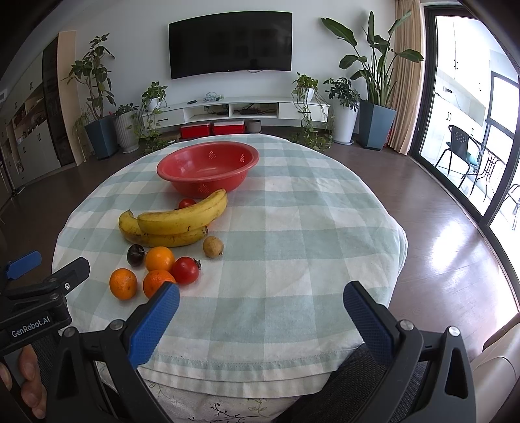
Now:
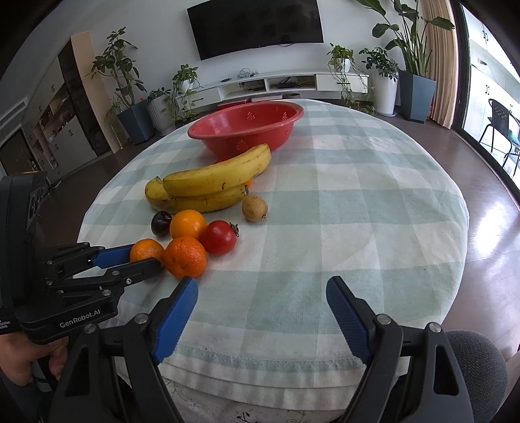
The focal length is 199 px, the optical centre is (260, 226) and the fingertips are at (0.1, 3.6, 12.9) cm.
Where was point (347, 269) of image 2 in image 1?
[285, 295]
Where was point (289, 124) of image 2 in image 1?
[245, 171]
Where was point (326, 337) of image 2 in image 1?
[270, 345]
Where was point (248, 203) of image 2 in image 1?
[208, 243]
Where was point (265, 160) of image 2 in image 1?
[223, 206]
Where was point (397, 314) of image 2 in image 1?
[327, 328]
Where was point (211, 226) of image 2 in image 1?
[179, 262]
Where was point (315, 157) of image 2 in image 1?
[265, 200]
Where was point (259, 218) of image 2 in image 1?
[217, 255]
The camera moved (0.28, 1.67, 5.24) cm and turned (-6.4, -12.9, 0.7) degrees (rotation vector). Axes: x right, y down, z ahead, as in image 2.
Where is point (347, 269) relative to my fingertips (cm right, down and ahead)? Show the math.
Same point in image 1: (285, 295)
Lens distortion: too large to triangulate
Depth ≈ 15.0 cm
Right of the camera ≈ 7.1 cm
Down from the camera ≈ 3.5 cm
From the fingertips = (right, down, depth) - fingertips = (7.1, 3.5, 15.0) - (0.1, 3.6, 12.9) = (7.0, -0.1, 2.1) cm
Is that point where the fingertips would close? no
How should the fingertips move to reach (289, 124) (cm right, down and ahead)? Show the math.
Same point in image 1: (245, 171)
Lens distortion: too large to triangulate
Depth ≈ 23.7 cm
Right of the camera ≈ 3.8 cm
Down from the camera ≈ -13.5 cm
From the fingertips = (right, down, depth) - fingertips = (3.8, -13.5, 23.7) - (0.1, 3.6, 12.9) = (3.7, -17.1, 10.8) cm
Is that point where the fingertips would close? no
